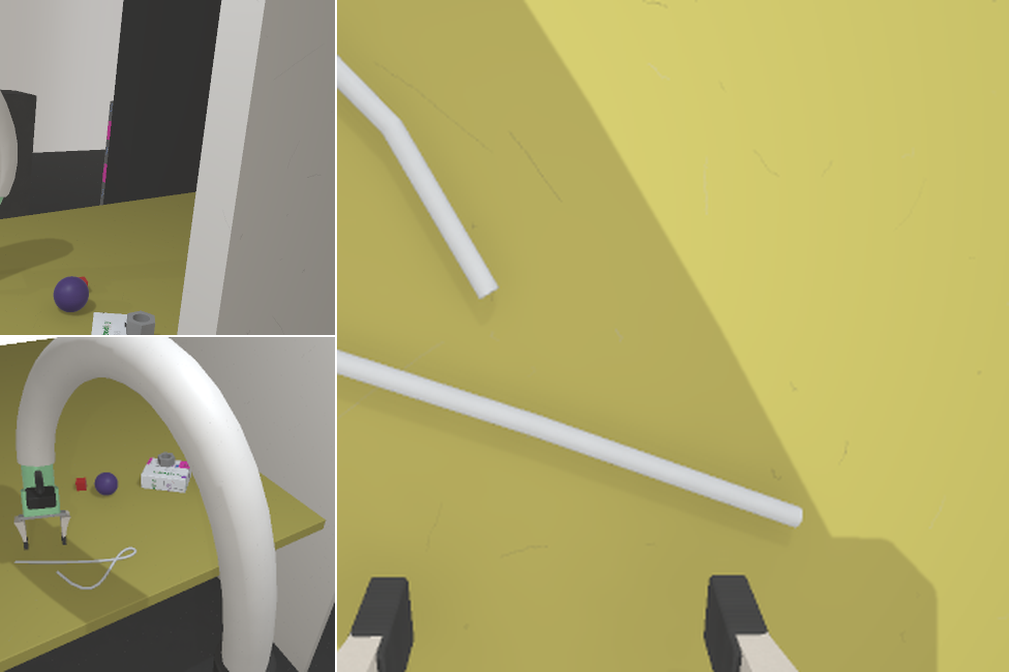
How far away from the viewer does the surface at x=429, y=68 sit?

5.8 in.

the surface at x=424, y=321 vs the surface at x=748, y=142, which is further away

The surface at x=748, y=142.

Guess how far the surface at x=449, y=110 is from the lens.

5.8 in.

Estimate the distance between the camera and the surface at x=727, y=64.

6.6 in.

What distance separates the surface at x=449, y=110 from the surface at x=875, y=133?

4.3 in.

